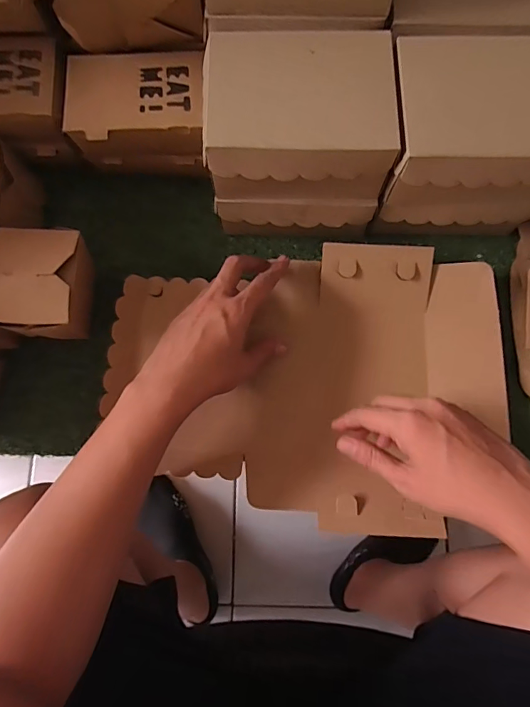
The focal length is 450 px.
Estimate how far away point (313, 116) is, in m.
0.38
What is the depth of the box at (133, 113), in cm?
47.1
